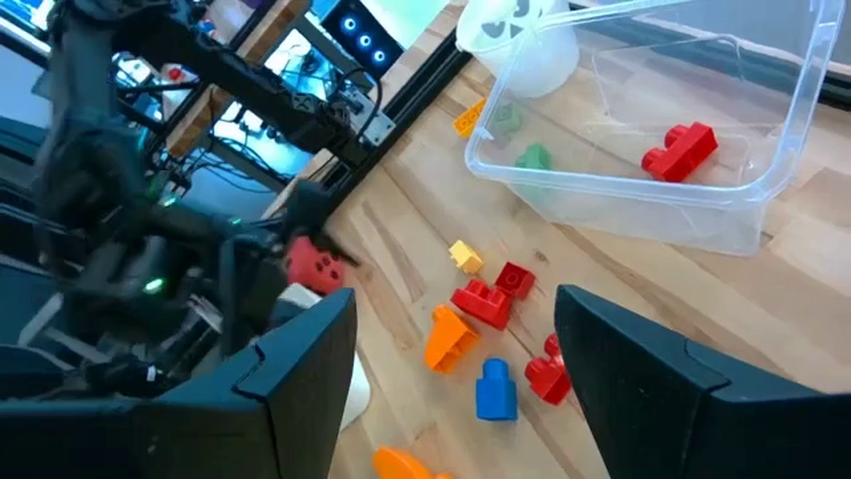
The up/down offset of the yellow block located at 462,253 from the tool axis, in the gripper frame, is 149 mm down.
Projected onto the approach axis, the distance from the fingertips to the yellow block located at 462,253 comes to 397 mm.
